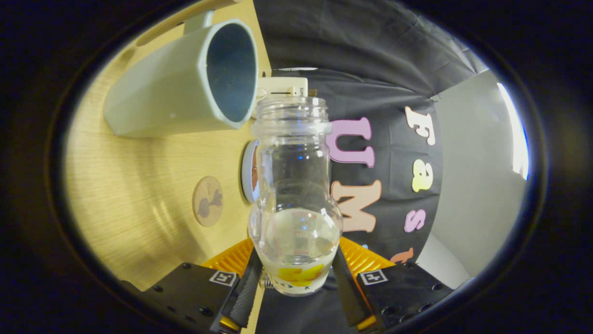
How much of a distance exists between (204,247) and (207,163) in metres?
0.173

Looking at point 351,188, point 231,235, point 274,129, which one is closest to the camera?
point 274,129

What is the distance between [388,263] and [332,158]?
768 millimetres

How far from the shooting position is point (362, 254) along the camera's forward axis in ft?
0.301

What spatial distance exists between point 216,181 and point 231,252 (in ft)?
0.705

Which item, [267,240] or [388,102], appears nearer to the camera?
[267,240]

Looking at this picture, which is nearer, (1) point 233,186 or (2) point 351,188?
(1) point 233,186

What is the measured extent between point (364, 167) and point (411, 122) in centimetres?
57.3

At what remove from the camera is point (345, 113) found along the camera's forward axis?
0.843 metres

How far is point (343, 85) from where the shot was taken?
843mm

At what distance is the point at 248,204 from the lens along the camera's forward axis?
45.9cm

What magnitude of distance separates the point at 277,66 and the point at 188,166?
2.937 feet

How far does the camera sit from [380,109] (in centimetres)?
85.2

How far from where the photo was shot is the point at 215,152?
268mm

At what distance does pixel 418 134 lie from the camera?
0.856m

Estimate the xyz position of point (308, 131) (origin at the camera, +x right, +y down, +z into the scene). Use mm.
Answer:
(6, -20, 75)

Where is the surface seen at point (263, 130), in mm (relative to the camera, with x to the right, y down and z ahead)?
(-17, -21, 77)

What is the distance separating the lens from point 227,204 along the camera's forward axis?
327mm

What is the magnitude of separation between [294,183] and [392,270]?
0.086 m

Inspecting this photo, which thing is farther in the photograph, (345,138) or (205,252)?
(345,138)

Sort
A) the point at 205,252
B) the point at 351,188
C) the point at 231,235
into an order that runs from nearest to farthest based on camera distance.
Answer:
the point at 205,252 → the point at 231,235 → the point at 351,188

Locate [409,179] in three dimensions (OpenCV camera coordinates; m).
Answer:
(0.745, 0.082, 0.840)

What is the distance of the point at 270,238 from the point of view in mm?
83
